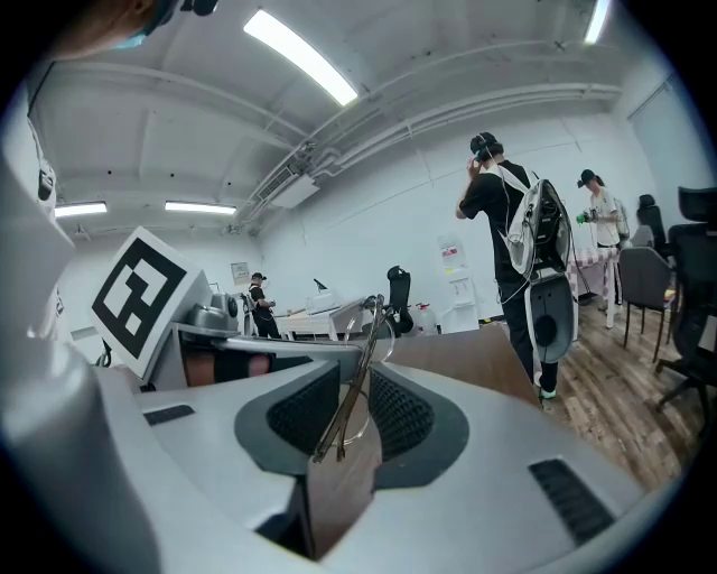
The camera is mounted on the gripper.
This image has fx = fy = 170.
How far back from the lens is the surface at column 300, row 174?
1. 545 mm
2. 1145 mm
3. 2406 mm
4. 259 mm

3

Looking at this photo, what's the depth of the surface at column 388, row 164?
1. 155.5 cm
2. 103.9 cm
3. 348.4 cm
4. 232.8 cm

4

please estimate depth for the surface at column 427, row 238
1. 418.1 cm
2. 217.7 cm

2

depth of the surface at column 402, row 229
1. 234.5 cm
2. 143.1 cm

1

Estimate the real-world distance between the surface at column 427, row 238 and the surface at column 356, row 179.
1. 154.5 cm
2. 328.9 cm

1

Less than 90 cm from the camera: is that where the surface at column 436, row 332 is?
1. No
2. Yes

1

